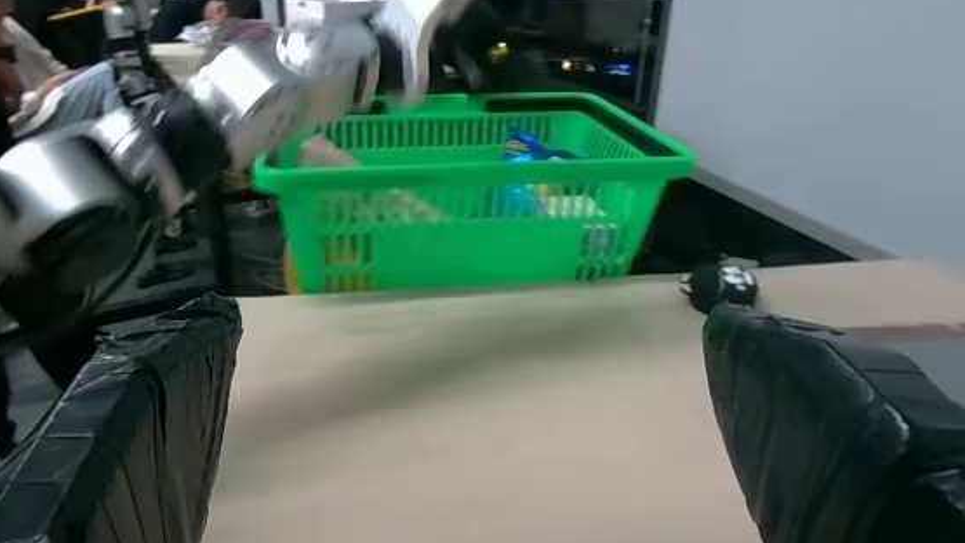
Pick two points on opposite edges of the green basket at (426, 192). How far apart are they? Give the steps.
True span ≈ 35.6 cm
Edge pixels: (279, 198), (665, 184)
Span in pixels = √((665 - 279)² + (198 - 184)²) = 386 px
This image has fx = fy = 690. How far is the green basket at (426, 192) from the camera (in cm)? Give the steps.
Depth = focal length · true span / span in pixels = 690 · 35.6 / 386 = 63.6 cm
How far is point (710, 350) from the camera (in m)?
0.099
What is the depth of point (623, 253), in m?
0.666
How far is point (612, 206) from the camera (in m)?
0.648
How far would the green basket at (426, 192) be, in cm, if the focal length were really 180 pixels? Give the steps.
Depth = focal length · true span / span in pixels = 180 · 35.6 / 386 = 16.6 cm
